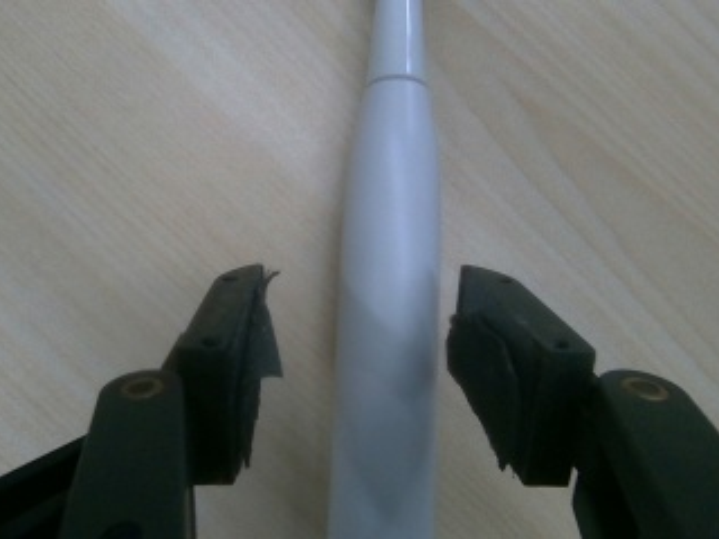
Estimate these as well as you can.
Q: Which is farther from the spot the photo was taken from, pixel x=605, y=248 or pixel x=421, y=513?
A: pixel x=605, y=248
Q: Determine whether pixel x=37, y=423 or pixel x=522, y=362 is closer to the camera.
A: pixel x=522, y=362
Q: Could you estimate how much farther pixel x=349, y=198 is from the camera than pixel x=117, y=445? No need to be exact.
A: 7 centimeters
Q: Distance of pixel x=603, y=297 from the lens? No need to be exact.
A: 15 centimeters
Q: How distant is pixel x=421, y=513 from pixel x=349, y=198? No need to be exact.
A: 8 centimeters
